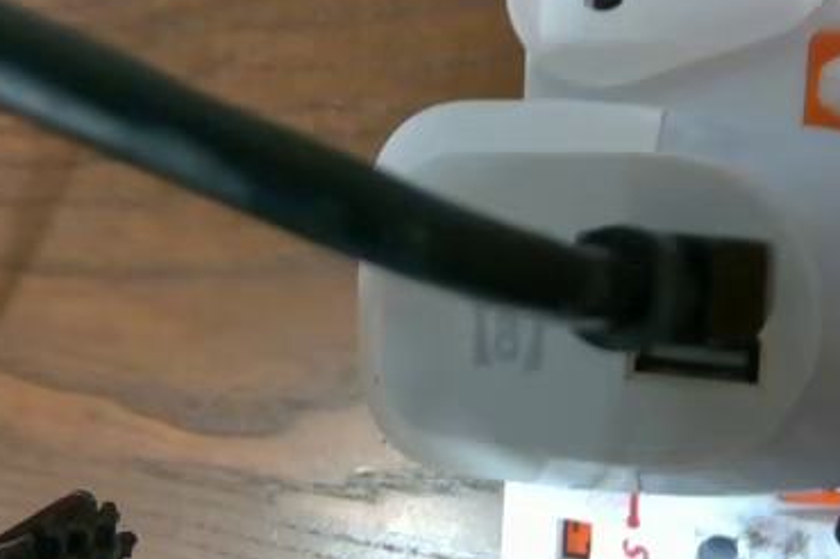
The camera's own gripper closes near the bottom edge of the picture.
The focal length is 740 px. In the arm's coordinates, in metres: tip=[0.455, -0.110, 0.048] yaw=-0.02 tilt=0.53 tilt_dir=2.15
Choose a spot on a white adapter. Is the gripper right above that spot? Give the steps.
White adapter: pixel (507, 403)
Going straight down, the gripper lands at: (511, 470)
Error right in the picture ≈ 0.008 m
Error up in the picture ≈ 0.018 m
Picture right, in the arm's axes = (cos(yaw), sin(yaw)) = (cos(-0.02), sin(-0.02)) = (1.000, -0.020)
Picture up, in the arm's axes = (-sin(yaw), cos(yaw)) = (0.020, 1.000)
Move = error right · picture right + error up · picture up = 0.008 · (1.000, -0.020) + 0.018 · (0.020, 1.000) = (0.008, 0.018) m
Goal = tip + move = (0.455, -0.110) + (0.008, 0.018) = (0.463, -0.092) m
Length of the move = √(0.008² + 0.018²) = 0.01970 m
Lined up (within 0.02 m)? 0.01970 < 0.02, so yes
